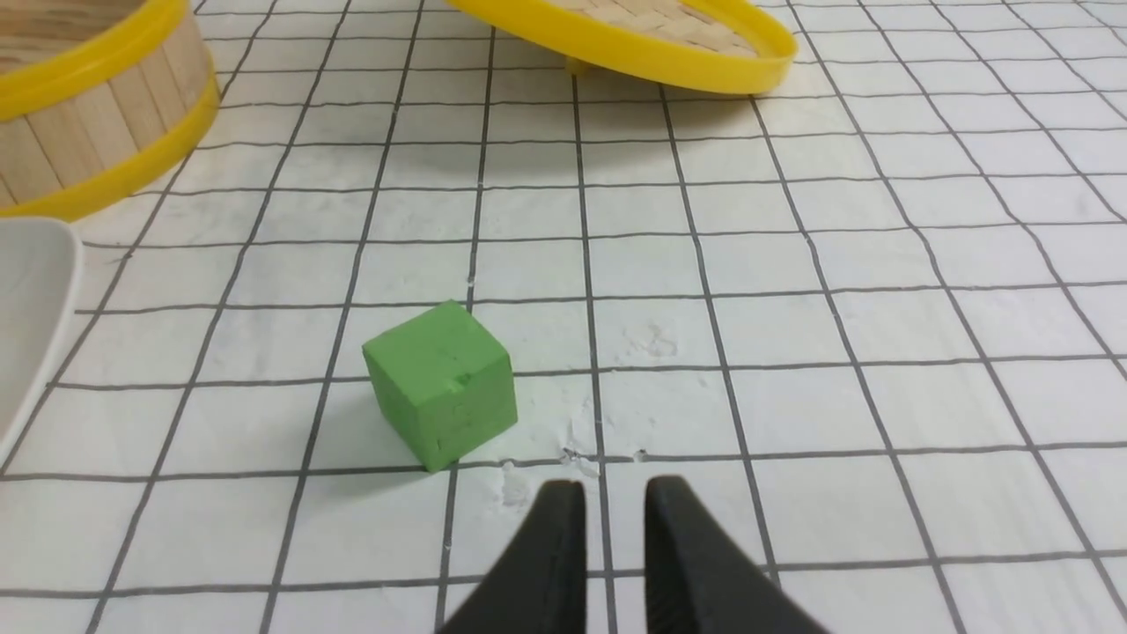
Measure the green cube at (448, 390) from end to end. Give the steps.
Actual size ≈ 4.3 cm
Opposite edges: (408, 321), (480, 443)
Size in the image = sqrt((480 - 408)^2 + (443 - 321)^2) = 142 px
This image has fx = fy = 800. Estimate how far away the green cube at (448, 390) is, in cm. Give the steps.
Depth = focal length * actual size / size in the image = 800 * 4.3 / 142 = 24.2 cm
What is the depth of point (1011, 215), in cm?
32.9
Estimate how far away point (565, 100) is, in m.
0.402
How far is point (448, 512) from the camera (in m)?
0.232
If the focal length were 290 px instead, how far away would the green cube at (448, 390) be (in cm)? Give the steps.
Depth = focal length * actual size / size in the image = 290 * 4.3 / 142 = 8.8 cm
